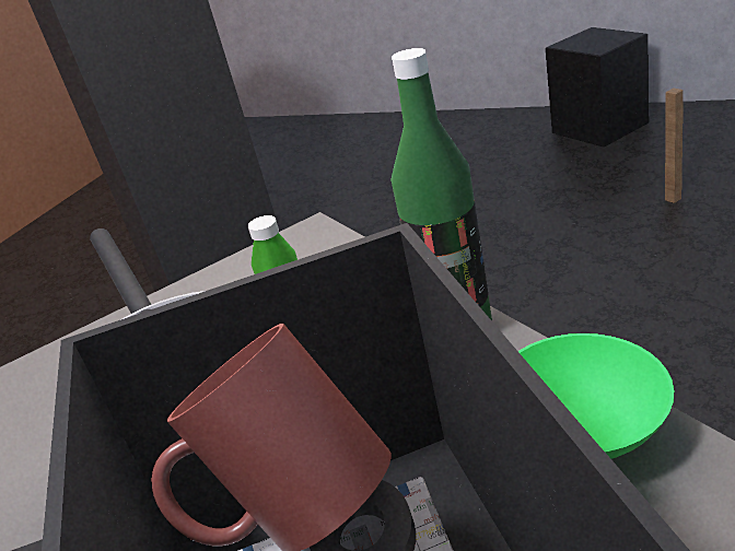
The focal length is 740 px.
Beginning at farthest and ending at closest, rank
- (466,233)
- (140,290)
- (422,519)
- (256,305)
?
1. (140,290)
2. (466,233)
3. (256,305)
4. (422,519)

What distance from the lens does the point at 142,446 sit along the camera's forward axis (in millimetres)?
574

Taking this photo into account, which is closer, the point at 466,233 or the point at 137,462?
the point at 137,462

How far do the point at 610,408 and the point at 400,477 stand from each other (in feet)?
0.641

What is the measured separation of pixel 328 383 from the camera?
441 millimetres

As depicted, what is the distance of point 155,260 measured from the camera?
2.380 metres

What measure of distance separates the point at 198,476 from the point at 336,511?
8.91 inches

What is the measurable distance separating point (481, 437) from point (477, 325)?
12.2cm

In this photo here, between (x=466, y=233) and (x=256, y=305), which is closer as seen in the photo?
(x=256, y=305)

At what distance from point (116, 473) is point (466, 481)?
0.279m

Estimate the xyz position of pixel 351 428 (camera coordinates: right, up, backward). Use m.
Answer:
(-0.009, -0.088, -0.431)

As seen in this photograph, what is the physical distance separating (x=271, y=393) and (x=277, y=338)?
1.29 inches

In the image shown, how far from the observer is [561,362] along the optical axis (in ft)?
2.255

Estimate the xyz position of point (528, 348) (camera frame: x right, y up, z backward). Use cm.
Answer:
(14.9, -6.7, -68.3)

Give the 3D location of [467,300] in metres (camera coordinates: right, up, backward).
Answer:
(0.062, -0.015, -0.461)

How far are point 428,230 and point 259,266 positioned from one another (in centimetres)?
19.8

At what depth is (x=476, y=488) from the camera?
60.2 centimetres

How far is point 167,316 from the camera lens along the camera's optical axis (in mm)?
530

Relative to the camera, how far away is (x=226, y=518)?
0.632 meters

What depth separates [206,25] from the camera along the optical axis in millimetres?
2154

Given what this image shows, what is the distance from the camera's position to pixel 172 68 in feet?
7.031

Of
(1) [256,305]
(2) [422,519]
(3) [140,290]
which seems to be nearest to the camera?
(2) [422,519]

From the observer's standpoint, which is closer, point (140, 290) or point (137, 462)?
point (137, 462)
